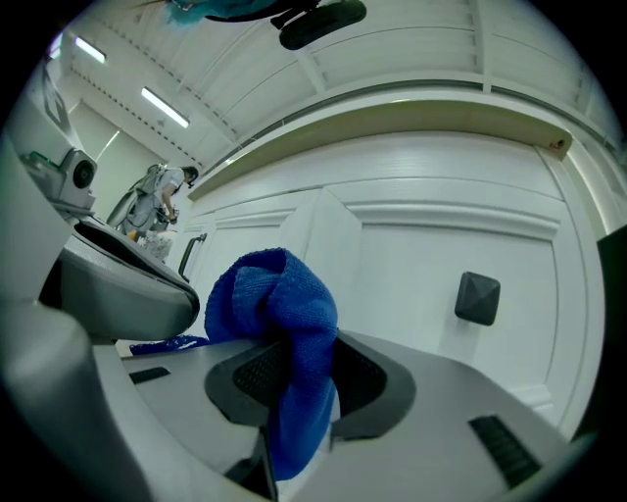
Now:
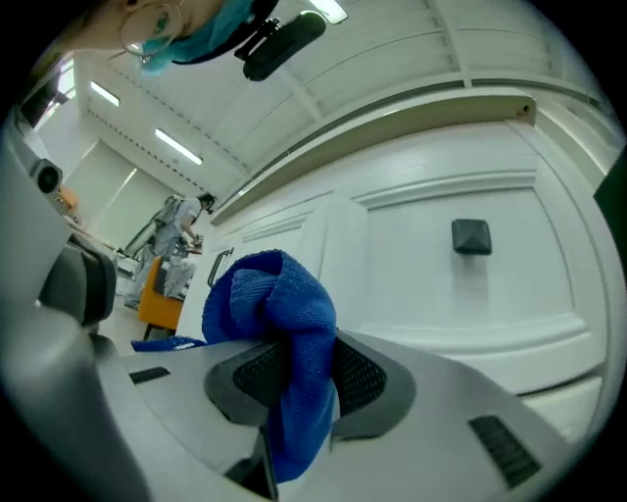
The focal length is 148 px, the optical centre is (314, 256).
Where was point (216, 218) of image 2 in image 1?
[195, 190]
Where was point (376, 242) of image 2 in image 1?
[365, 269]
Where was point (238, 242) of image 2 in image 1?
[212, 228]
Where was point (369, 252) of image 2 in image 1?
[356, 280]
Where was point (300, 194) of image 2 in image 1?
[285, 182]
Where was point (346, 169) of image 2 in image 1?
[343, 160]
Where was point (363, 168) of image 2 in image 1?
[364, 164]
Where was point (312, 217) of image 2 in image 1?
[294, 216]
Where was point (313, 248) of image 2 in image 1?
hidden
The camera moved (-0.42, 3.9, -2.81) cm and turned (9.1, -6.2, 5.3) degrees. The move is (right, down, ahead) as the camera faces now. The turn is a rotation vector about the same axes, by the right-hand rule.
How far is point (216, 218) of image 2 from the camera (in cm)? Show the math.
Same point in image 1: (195, 190)
Lens distortion: too large to triangulate
Depth by eye: about 56.0 cm
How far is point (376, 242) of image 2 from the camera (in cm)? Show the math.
Same point in image 1: (365, 269)
Lens distortion: small
Corrected for the turn = (365, 269) rotated by (-9.1, 6.2, -5.3) degrees = (387, 288)
Shift in y = 288 - 242 = 46 px
Pixels from centre = 288 - 256 = 32 px
Depth = (focal length * move down - pixels from centre * move ahead) / shift = (148 * 3.9 - 32 * (-2.81)) / 46 = (577.2 - (-89.92)) / 46 = 667.12 / 46 = 14.5 cm
